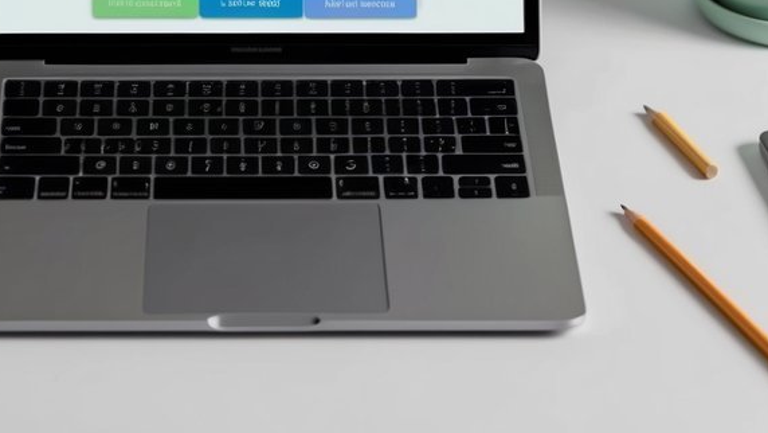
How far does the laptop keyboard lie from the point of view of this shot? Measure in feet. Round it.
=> around 4 ft
